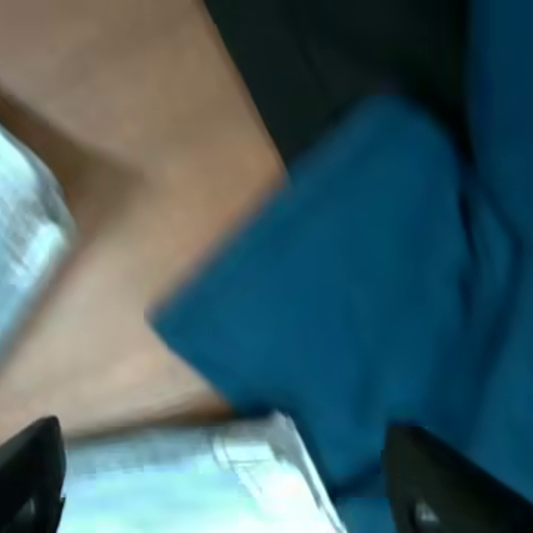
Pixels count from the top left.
Is the dark blue garment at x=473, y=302 left or right of the robot hand?

Right.

From the tips of the fingers, how far forward along the approach axis is the dark blue garment? Answer in inches.

5.1 inches.

